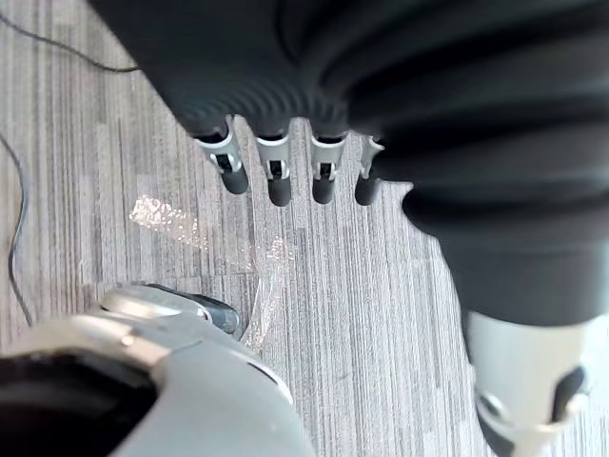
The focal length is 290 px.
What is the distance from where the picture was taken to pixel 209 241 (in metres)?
0.580

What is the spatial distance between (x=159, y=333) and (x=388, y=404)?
669 millimetres

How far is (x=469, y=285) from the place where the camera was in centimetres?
6.1

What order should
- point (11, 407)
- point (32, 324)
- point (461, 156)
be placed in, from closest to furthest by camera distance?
point (461, 156)
point (11, 407)
point (32, 324)

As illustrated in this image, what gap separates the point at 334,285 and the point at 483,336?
0.603 m

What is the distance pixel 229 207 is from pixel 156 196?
13.7cm

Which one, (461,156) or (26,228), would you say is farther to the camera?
(26,228)

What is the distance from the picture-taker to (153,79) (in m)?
0.075

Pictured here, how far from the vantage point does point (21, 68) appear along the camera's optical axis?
51.2 cm

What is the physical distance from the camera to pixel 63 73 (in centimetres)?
52.7

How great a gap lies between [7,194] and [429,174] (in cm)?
72.0

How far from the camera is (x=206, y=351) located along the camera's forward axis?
0.179 metres

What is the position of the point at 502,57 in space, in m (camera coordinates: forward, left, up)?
(0.038, -0.025, 0.024)

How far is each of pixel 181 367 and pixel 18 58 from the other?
70.7cm

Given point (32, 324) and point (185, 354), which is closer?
point (185, 354)

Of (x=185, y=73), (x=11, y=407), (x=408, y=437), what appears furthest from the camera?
(x=408, y=437)

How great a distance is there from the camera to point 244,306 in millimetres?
589

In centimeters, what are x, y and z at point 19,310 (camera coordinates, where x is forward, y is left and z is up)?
(50.0, 51.3, -12.7)

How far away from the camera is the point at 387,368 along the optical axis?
693 millimetres

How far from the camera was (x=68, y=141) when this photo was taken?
52.6cm

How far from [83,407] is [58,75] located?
643 millimetres

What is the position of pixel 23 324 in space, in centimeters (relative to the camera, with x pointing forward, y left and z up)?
(50.1, 50.7, -15.1)

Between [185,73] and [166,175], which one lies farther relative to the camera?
[166,175]
